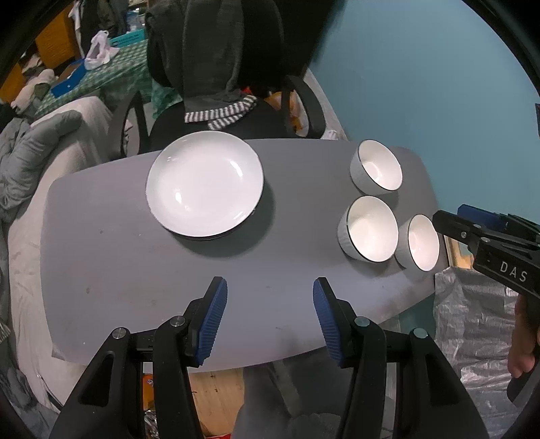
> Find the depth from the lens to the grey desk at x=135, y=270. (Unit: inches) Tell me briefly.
Close to 10.3 in.
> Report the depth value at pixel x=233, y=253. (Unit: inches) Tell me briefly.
Approximately 11.7 in.
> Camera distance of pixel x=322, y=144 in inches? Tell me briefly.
That's 14.9 in.
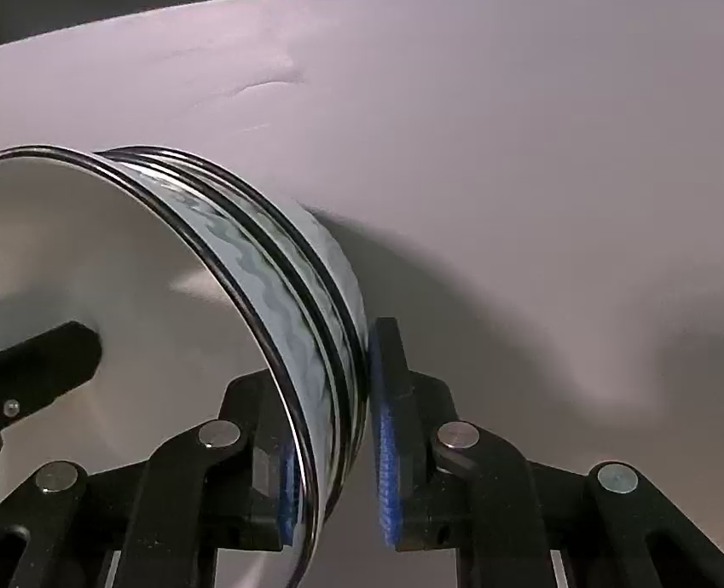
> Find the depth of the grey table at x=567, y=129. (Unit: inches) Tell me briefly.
Close to 6.1 in.
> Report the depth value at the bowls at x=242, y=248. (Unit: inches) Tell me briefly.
Approximately 3.5 in.
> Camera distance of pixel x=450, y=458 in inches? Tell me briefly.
That's 3.1 in.
